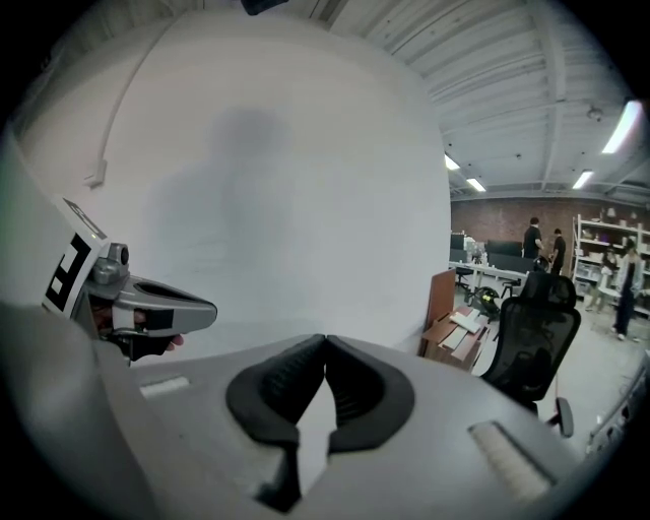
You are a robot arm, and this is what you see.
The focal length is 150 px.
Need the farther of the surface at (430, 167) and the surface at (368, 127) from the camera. the surface at (430, 167)
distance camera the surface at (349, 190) roughly 0.587 m
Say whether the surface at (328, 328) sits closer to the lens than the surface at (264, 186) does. no
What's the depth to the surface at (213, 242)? roughly 0.411 m
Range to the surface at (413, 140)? roughly 0.727 m
